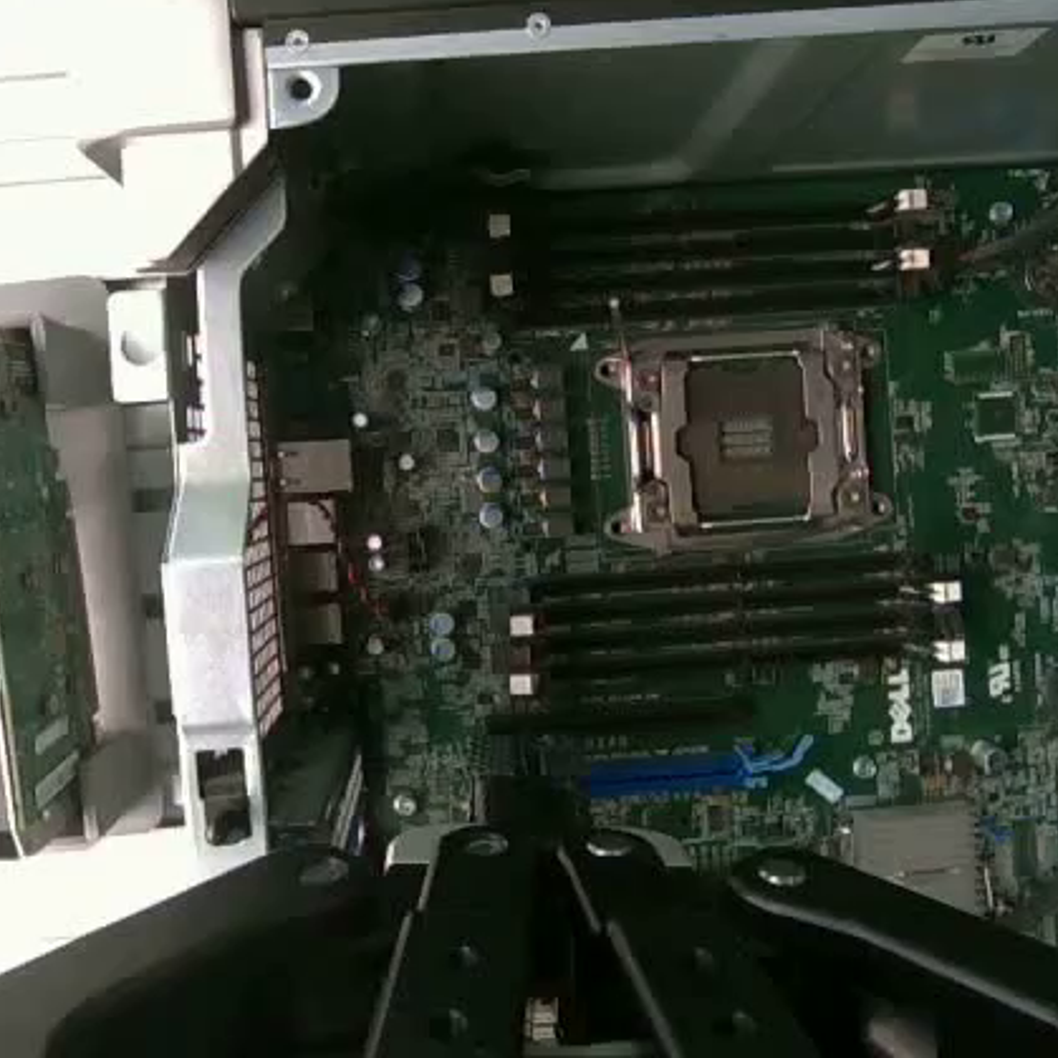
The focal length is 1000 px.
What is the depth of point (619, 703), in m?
0.355
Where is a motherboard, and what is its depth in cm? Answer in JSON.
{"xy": [708, 508], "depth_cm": 35.2}
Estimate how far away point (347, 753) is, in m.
0.319
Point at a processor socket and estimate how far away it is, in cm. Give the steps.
Pixel: (748, 450)
Opposite edges: (628, 449), (862, 429)
Span in the image = √((862 - 628)² + (449 - 429)²) = 235 px
Actual span ≈ 8.4 cm
Distance = focal length · actual span / span in the image = 1000 · 8.4 / 235 = 35.7 cm
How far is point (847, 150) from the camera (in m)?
0.330
